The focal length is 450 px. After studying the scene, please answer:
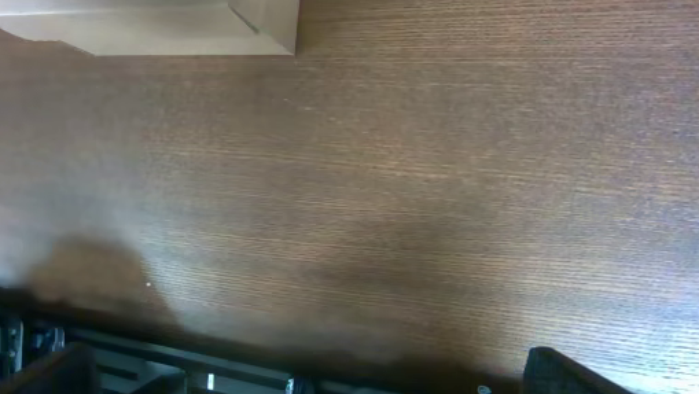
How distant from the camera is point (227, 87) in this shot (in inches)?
13.58

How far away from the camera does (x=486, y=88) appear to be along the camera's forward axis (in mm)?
297

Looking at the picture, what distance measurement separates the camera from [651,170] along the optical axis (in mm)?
274

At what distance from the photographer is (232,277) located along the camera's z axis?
13.54 inches

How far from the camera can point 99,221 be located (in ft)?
1.238

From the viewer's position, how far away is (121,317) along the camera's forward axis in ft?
1.219

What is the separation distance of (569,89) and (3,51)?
1.623ft

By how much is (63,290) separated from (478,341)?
14.18 inches

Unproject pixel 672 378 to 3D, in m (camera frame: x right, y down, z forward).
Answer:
(0.186, 0.105, 0.272)

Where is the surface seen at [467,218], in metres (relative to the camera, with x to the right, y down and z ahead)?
(0.077, 0.015, 0.300)

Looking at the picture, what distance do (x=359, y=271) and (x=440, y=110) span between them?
0.124 metres

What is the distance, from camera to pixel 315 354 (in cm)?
32.7

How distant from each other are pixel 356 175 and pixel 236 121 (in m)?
0.105

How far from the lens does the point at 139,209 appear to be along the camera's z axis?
36.7 cm

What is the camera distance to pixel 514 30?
29.3 cm

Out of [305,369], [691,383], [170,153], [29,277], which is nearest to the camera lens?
[691,383]

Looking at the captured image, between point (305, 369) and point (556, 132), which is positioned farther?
point (305, 369)

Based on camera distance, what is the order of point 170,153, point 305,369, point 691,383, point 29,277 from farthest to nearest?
point 29,277, point 170,153, point 305,369, point 691,383

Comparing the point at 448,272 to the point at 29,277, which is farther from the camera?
the point at 29,277

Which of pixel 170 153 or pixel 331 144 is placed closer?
pixel 331 144

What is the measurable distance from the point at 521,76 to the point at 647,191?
10.0 cm

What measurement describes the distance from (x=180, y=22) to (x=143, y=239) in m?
0.188

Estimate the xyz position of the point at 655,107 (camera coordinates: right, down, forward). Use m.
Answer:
(0.177, -0.052, 0.274)
